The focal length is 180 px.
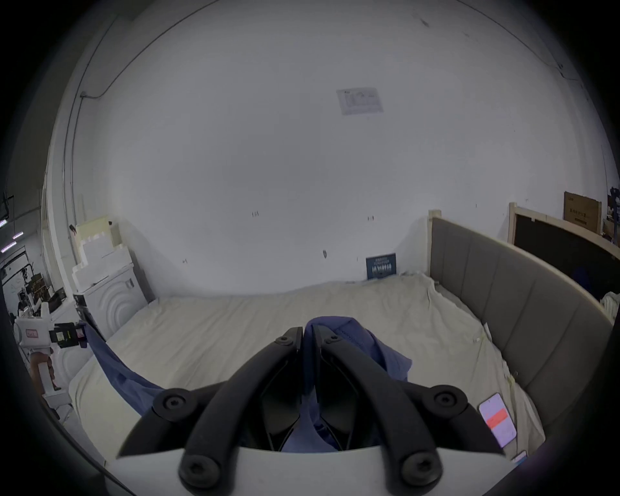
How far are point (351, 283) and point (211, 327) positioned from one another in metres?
0.78

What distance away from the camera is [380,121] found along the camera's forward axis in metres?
0.76

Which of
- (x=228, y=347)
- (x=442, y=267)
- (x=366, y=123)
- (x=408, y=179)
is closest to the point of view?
(x=228, y=347)

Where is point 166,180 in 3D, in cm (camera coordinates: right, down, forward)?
(-98.5, -46.3, 94.9)

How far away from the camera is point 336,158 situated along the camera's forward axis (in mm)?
850

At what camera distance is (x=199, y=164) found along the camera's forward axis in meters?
0.91

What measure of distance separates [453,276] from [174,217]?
163.3 centimetres

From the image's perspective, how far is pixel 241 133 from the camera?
0.84m

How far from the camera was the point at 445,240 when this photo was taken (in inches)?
26.96

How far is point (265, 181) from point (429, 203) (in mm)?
908

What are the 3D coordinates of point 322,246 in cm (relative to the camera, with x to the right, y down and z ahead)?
(6.4, -0.9, 99.9)

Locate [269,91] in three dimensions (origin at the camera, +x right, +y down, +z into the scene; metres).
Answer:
(-0.225, -0.862, 0.748)

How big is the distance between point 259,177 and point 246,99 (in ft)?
1.59

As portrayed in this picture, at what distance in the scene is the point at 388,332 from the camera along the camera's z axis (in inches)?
22.47

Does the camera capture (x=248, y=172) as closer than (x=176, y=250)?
Yes

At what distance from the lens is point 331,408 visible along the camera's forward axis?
0.232 ft

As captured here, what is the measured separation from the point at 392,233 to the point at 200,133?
4.225 ft

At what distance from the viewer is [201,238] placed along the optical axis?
105.2 centimetres

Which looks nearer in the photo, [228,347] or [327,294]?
[228,347]

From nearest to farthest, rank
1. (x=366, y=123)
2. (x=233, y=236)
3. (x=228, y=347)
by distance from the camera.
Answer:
(x=228, y=347) → (x=366, y=123) → (x=233, y=236)

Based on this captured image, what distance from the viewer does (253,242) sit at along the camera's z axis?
1.02 meters

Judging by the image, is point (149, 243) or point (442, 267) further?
point (149, 243)

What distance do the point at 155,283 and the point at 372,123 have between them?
2.02 m
